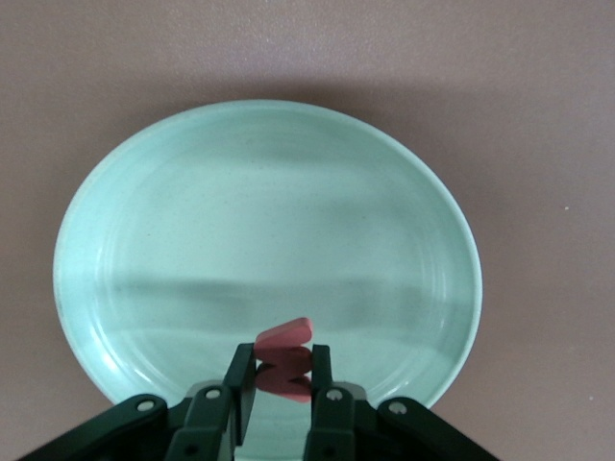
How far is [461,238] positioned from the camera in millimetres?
161

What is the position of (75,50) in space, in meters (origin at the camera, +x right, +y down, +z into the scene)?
(-0.099, -0.077, 0.156)

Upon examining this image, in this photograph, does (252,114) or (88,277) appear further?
(88,277)

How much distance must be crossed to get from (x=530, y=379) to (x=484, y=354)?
36mm

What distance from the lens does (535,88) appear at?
0.526 ft

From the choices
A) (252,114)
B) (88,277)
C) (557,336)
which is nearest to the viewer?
(252,114)

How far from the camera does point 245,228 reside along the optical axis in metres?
0.18

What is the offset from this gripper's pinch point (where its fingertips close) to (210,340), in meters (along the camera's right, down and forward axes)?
(-0.044, 0.000, 0.040)

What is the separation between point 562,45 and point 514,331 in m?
0.14

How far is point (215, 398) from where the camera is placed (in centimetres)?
11.6

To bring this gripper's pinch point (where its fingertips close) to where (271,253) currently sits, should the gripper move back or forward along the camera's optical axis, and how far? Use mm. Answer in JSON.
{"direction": "forward", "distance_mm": 21}

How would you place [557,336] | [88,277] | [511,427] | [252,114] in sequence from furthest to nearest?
[511,427]
[557,336]
[88,277]
[252,114]

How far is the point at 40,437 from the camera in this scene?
23.9 centimetres

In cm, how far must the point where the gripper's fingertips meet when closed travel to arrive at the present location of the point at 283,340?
2.2

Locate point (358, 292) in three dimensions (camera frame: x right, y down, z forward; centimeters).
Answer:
(2.5, 3.1, 19.3)

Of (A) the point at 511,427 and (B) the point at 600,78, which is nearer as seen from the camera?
(B) the point at 600,78

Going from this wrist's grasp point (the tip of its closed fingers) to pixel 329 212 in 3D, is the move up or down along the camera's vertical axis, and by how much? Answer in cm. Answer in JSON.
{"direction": "up", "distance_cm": 6.9}

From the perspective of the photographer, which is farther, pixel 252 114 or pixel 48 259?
pixel 48 259

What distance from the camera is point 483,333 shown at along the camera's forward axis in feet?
0.68

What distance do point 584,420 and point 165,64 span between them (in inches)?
12.20

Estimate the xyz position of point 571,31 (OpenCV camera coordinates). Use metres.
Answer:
(0.108, -0.083, 0.152)

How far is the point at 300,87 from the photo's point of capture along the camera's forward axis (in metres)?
0.16

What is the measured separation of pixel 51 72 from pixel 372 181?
147 millimetres

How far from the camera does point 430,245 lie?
174 millimetres

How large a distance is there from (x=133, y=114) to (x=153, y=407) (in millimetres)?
123

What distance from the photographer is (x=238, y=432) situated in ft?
0.41

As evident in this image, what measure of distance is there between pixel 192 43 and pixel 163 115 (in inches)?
1.31
